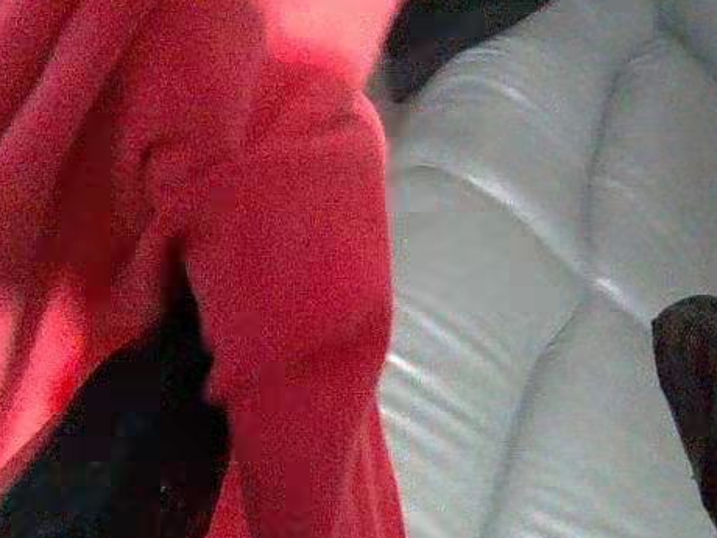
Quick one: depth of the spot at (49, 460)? The spot at (49, 460) sits about 64mm away.
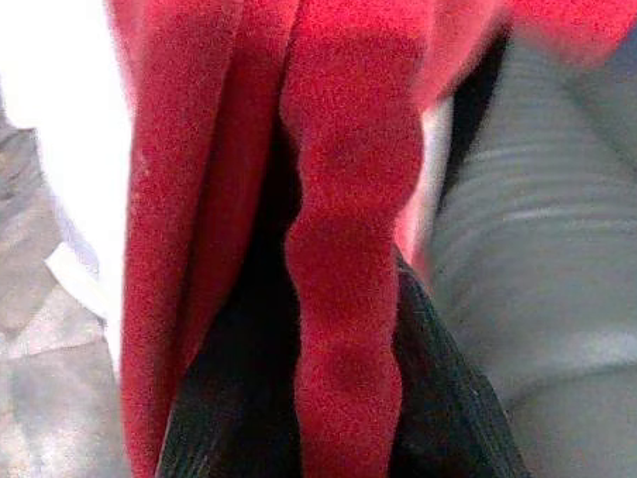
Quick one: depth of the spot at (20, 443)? The spot at (20, 443) sits about 784mm away.
